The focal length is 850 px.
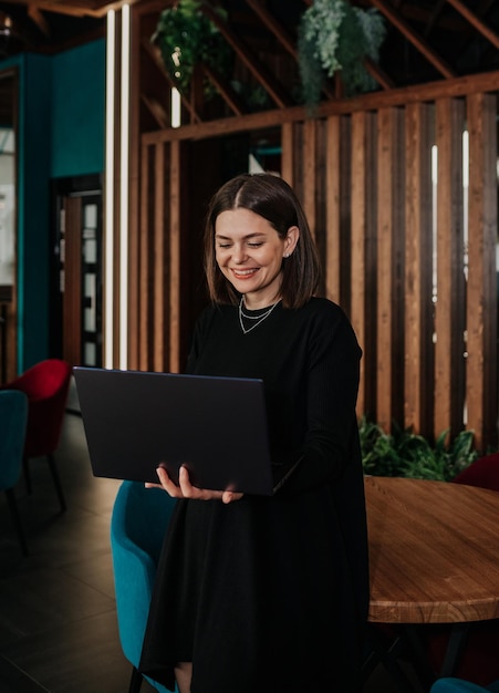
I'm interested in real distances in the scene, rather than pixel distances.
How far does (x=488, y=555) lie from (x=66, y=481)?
15.4ft

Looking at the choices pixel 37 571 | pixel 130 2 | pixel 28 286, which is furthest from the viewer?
pixel 28 286

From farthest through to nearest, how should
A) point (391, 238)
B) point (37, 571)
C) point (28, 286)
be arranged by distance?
point (28, 286)
point (391, 238)
point (37, 571)

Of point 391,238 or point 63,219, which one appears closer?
point 391,238

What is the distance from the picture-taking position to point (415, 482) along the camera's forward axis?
2.69 meters

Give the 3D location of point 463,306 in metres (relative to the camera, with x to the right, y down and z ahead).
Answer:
(1.31, -0.25, 5.21)

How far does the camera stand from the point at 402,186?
215 inches

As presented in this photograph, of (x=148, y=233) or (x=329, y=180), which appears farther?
(x=148, y=233)

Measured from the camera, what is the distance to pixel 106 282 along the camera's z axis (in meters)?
7.53

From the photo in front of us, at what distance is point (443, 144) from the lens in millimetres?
5160

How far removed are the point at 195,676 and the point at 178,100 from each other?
246 inches

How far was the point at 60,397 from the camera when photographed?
528cm

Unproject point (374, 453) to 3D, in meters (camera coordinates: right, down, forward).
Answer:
(0.79, 0.67, 5.37)

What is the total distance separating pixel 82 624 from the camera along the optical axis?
3604 millimetres

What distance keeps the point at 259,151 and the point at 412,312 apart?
245 inches

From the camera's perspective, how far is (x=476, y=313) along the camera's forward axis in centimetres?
503

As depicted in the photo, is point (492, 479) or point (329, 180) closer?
point (492, 479)

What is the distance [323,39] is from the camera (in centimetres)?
546

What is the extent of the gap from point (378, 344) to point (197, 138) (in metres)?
2.53

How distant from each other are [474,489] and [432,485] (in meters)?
0.13

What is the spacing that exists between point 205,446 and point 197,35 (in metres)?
5.71

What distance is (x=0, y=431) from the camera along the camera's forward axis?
4211mm

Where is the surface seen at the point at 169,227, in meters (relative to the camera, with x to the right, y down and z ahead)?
(-0.68, -1.01, 7.25)
